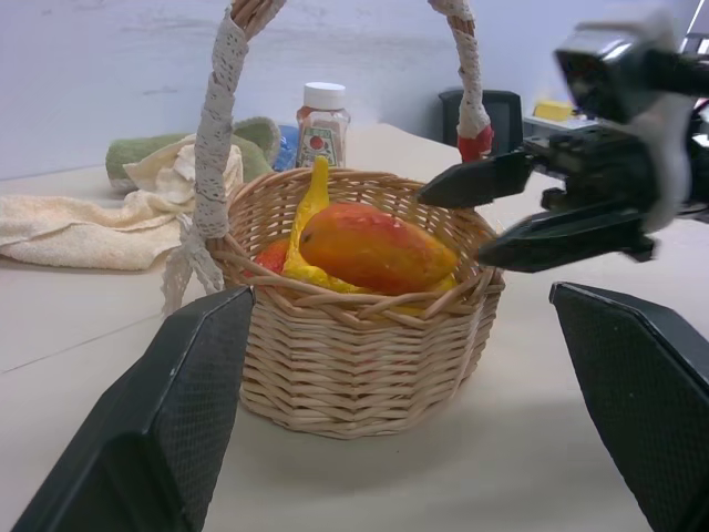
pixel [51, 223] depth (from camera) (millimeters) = 423
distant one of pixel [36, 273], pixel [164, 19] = pixel [164, 19]
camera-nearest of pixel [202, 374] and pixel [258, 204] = pixel [202, 374]
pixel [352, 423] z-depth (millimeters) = 245
